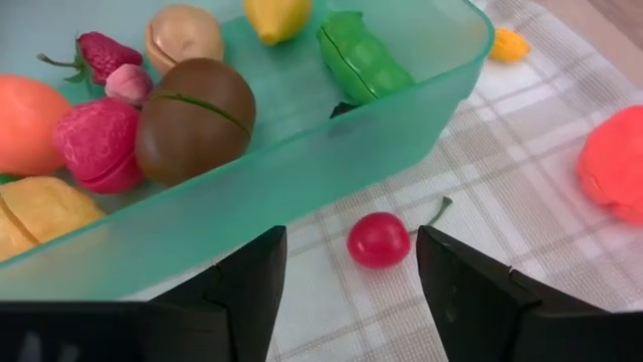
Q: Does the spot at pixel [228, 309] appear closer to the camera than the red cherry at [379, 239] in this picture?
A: yes
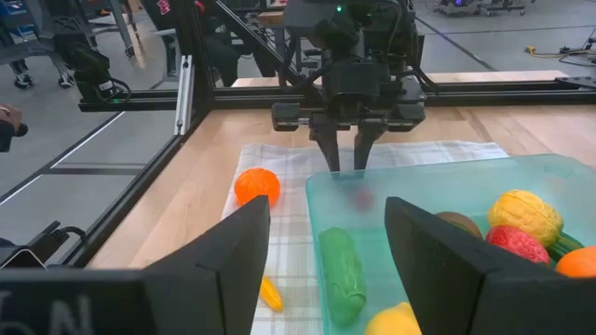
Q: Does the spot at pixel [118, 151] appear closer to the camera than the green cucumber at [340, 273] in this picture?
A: no
